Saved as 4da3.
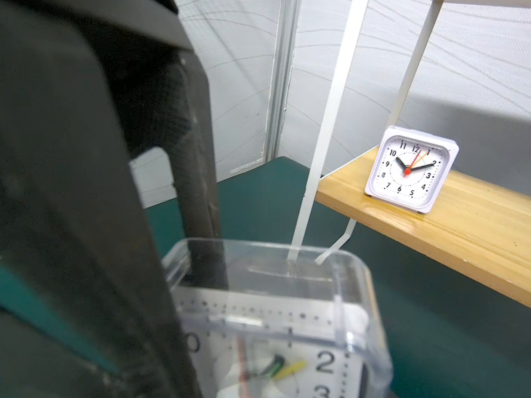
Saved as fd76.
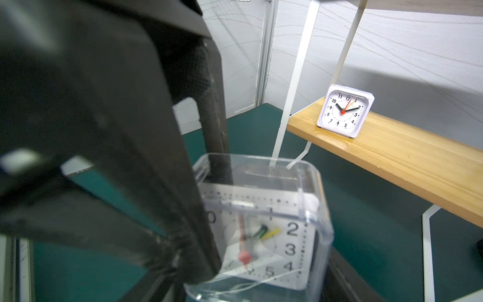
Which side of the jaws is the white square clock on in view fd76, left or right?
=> Right
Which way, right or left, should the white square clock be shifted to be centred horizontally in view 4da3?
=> Left
